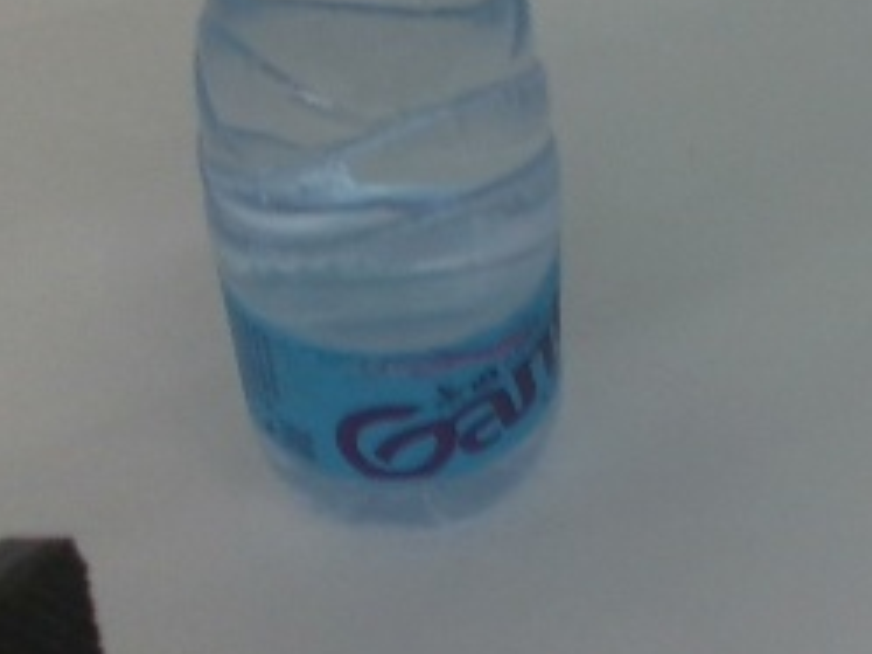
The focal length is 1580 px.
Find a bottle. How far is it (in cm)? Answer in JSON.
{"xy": [372, 85], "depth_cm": 25.6}
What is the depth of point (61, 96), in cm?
44.4
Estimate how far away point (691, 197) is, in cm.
43.0
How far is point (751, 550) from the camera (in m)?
0.343
